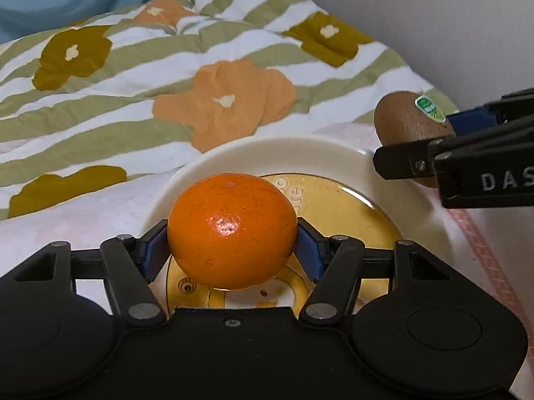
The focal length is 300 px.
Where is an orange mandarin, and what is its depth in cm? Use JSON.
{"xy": [232, 229], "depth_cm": 11.7}
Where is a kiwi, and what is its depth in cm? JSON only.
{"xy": [405, 121], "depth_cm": 14.3}
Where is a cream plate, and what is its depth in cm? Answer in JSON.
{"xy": [238, 155], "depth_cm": 21.6}
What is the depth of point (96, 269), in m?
0.093
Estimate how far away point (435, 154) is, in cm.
10.1
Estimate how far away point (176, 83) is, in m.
0.629
